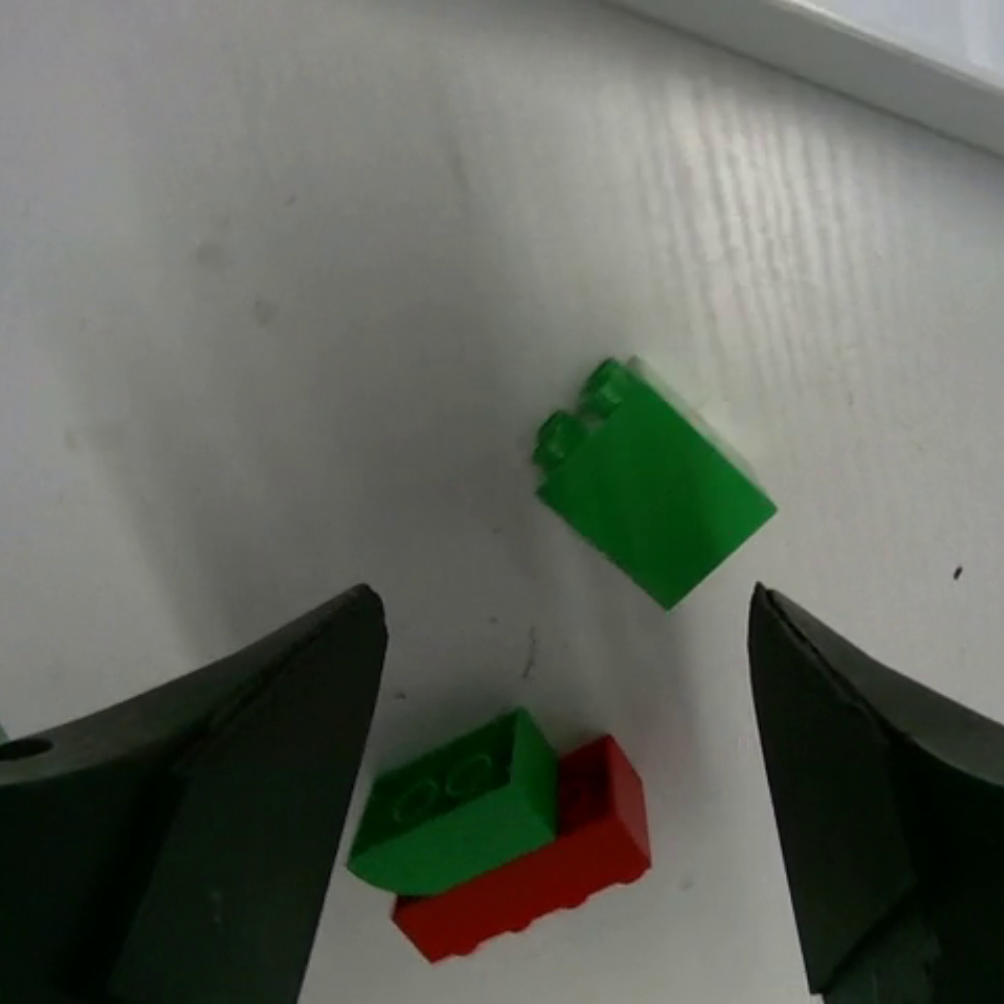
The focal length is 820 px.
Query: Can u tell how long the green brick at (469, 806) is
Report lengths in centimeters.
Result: About 5.4 centimeters.
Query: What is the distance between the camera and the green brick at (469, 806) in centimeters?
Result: About 19.0 centimeters.
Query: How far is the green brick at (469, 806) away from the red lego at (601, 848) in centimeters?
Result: About 3.4 centimeters.
